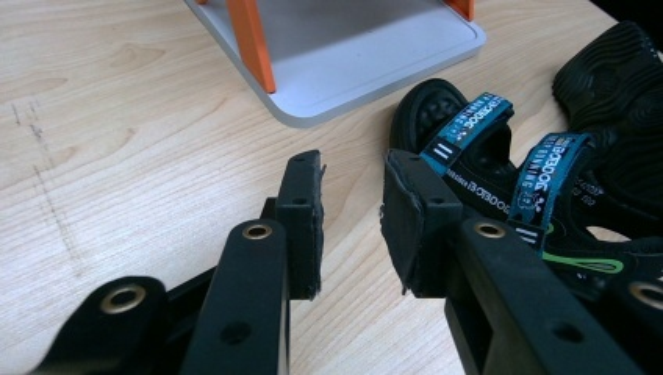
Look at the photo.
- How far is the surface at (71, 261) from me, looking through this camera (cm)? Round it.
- ~17 cm.
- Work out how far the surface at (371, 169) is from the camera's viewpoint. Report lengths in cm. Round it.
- ~24 cm.
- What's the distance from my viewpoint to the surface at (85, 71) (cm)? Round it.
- ~23 cm.
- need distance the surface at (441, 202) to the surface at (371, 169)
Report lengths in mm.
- ~159 mm.
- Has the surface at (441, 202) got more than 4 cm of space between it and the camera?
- Yes.
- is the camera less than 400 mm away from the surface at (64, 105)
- Yes.
